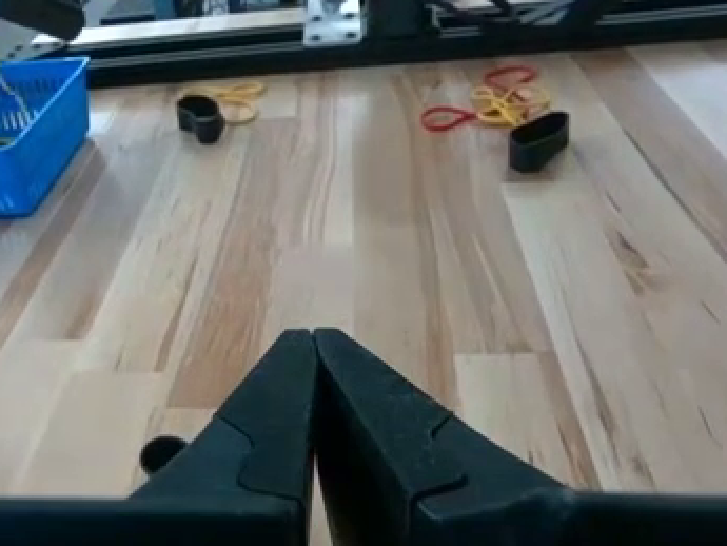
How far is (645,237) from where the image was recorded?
1.242 feet

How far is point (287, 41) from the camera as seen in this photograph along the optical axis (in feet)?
2.034

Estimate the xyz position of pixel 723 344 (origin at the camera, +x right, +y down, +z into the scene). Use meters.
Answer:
(0.150, 0.030, 0.317)

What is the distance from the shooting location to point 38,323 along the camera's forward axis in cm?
33.8

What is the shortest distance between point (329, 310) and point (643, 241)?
6.60 inches

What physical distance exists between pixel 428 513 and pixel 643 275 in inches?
12.75

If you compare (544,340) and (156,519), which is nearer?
(156,519)

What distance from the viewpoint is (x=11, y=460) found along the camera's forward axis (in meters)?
0.271

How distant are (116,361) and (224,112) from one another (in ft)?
0.895

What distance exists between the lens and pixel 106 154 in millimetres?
485

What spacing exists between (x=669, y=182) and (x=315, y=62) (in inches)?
11.77

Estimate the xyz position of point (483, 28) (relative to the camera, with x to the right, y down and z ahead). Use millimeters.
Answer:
(98, -204, 581)

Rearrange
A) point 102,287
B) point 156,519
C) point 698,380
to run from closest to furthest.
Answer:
point 156,519 → point 698,380 → point 102,287

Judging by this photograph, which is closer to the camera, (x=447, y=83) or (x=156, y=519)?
(x=156, y=519)

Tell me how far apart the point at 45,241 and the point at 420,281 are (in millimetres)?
230

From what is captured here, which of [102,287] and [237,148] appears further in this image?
[237,148]

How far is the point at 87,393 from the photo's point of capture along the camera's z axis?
0.986 feet

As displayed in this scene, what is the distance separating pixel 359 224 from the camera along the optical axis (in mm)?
398

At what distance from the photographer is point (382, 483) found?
0.227 feet

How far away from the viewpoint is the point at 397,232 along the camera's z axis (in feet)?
1.284

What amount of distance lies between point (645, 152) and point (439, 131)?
0.418ft

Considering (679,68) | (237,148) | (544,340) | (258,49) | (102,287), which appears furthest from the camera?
(258,49)

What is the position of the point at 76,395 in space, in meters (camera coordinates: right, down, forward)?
(-0.131, 0.057, 0.299)
